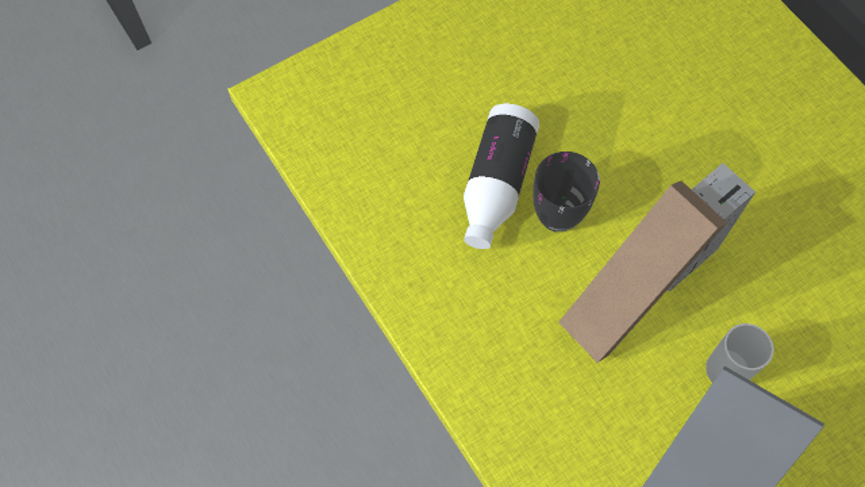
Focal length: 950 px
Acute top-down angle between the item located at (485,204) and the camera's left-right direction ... 74°
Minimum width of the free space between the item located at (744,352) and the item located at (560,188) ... 19 centimeters
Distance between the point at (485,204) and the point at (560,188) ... 10 centimeters
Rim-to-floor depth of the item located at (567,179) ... 8 centimeters
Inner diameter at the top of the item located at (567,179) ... 7 centimeters
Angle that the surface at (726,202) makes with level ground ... 0°
